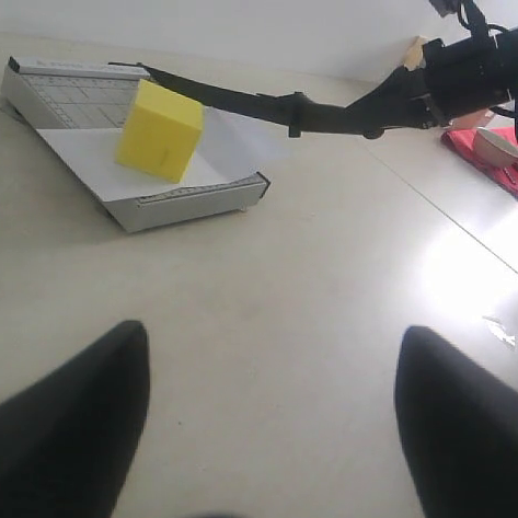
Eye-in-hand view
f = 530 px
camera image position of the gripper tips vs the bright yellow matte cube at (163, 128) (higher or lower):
lower
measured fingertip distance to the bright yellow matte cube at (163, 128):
0.37 m
